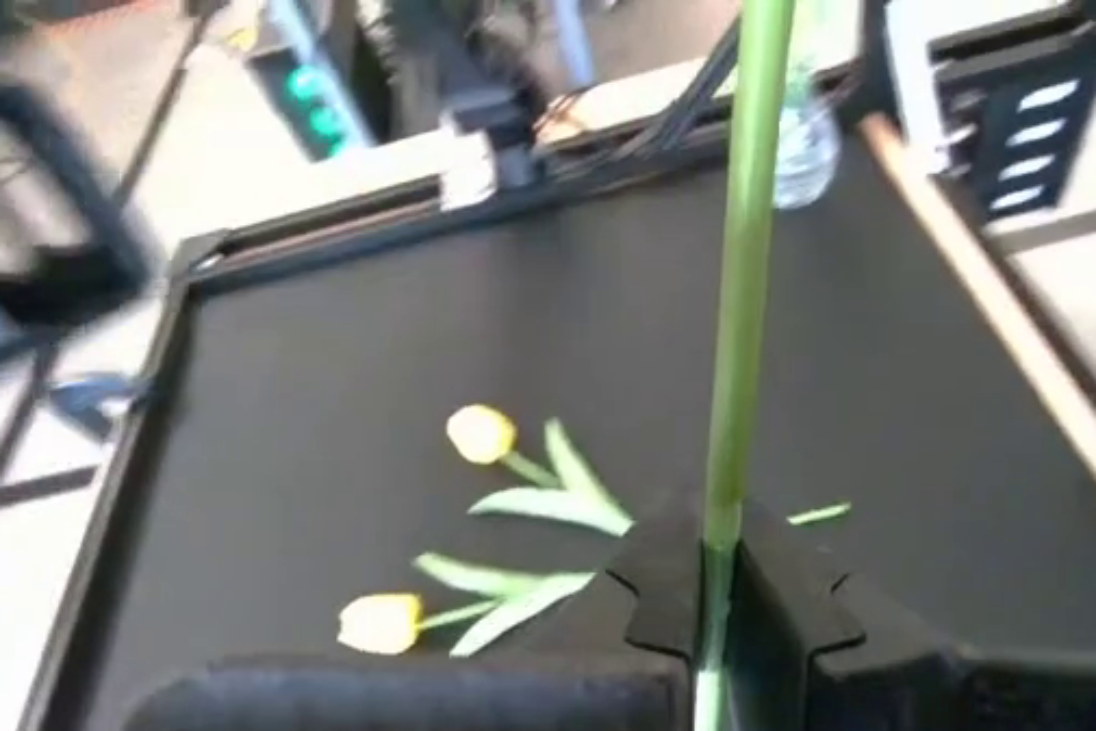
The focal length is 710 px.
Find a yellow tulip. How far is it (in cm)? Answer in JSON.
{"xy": [383, 619], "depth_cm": 43.8}
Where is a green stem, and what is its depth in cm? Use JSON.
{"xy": [513, 458], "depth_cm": 52.1}
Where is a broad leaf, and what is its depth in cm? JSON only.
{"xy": [550, 586], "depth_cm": 45.4}
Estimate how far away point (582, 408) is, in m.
0.542
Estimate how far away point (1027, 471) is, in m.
0.448
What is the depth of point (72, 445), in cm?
188.1
